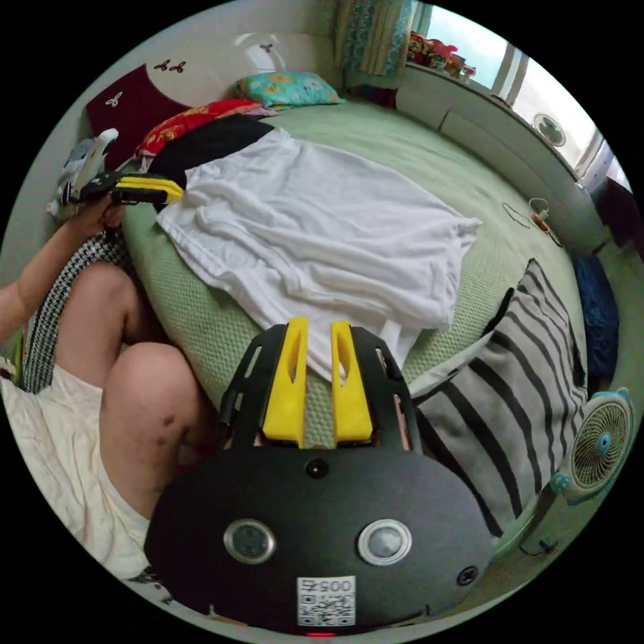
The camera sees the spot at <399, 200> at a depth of thirty-one centimetres.
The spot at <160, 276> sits twenty-six centimetres from the camera.
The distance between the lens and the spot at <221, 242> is twenty-seven centimetres.
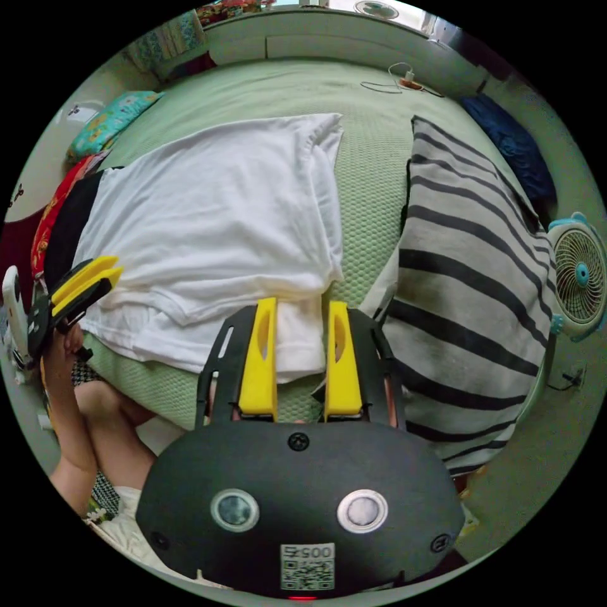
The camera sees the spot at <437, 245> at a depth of nine centimetres.
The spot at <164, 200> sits twenty-one centimetres from the camera.
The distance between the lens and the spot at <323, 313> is nineteen centimetres.
